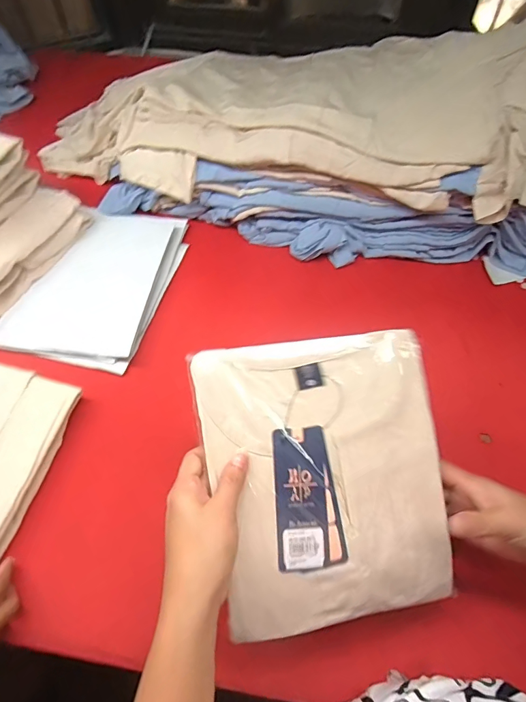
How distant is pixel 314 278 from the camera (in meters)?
0.64

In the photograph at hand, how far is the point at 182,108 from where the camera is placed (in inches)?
24.81

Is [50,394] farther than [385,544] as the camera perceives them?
Yes

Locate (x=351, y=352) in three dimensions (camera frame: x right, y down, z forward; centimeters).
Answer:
(8.2, 0.2, 37.1)

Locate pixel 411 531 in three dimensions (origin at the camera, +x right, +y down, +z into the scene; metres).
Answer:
(0.133, 0.162, 0.360)

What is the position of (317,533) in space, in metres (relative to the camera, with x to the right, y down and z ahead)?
(0.047, 0.158, 0.348)

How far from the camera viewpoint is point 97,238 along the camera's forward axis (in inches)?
26.20

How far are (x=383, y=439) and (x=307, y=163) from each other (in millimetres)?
408

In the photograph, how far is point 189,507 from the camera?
1.026 ft

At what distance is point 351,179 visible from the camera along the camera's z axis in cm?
57.3

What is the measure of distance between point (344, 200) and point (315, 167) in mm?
75

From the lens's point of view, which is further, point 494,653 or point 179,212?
point 179,212

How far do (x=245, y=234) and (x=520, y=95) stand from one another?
430 mm

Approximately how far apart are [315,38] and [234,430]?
1535 mm

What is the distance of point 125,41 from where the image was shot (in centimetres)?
126.3

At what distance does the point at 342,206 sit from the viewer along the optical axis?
624 millimetres

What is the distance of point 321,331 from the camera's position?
24.84 inches

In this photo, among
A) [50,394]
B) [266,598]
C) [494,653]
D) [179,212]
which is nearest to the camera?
[266,598]

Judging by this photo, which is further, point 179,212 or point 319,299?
point 179,212

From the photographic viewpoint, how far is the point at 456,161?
0.55 meters

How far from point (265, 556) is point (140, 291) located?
0.41m

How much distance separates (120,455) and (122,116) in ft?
1.74

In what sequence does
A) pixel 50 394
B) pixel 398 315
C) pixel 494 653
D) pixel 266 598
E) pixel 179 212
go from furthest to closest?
pixel 179 212 > pixel 398 315 > pixel 50 394 > pixel 494 653 > pixel 266 598
